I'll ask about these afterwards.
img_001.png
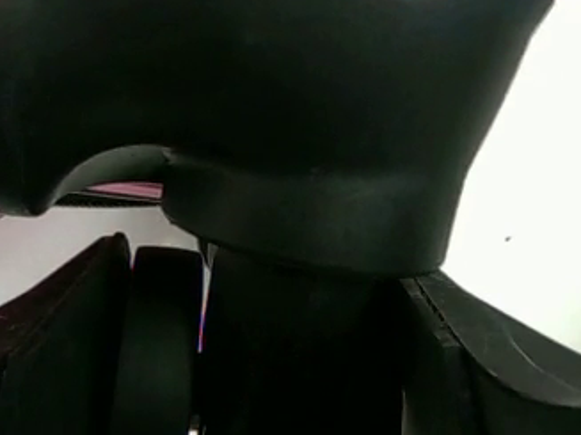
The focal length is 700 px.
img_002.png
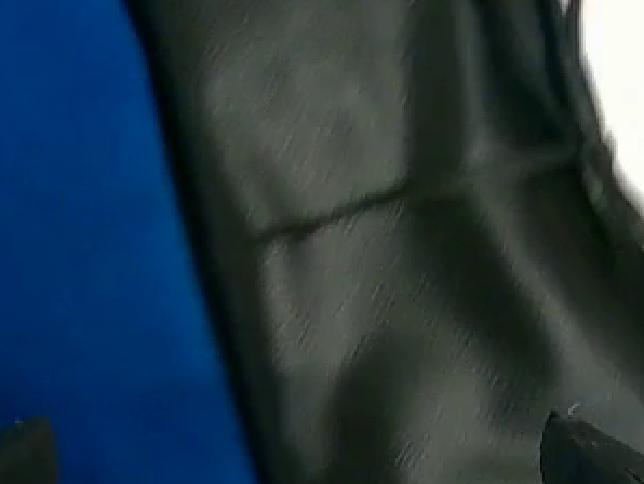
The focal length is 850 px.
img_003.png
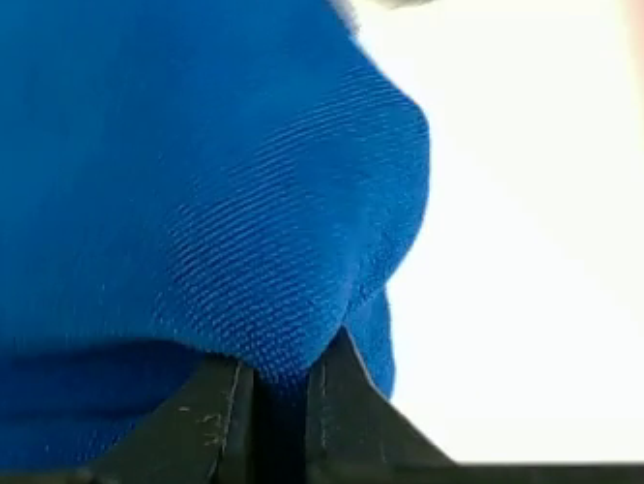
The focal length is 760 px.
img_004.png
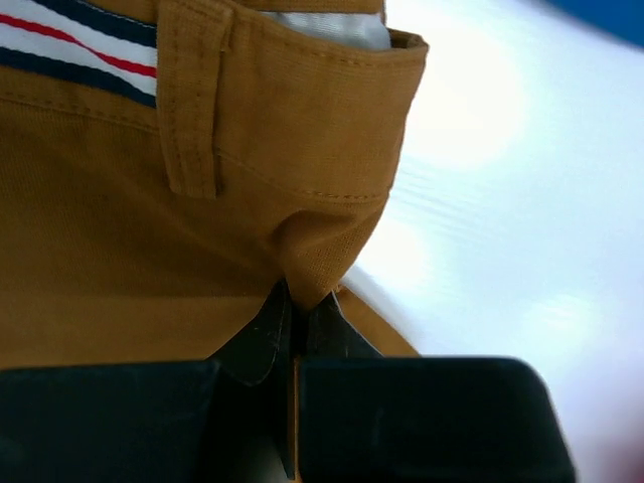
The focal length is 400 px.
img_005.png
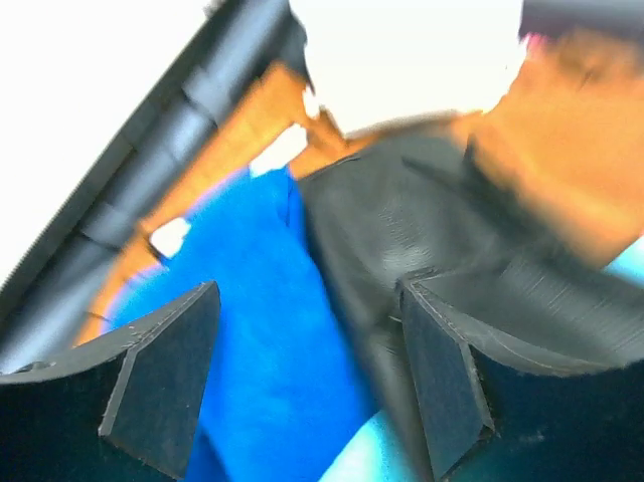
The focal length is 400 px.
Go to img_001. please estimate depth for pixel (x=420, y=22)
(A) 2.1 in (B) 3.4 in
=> B
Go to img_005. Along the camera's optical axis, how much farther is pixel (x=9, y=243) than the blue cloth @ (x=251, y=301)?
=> 1.1 in.
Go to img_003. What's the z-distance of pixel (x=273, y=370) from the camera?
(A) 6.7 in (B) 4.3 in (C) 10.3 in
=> B
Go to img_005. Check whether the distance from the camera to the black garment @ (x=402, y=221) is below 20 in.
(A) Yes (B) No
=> A
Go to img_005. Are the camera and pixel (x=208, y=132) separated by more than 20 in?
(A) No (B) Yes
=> A
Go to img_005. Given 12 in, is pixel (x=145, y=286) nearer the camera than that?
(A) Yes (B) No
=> A
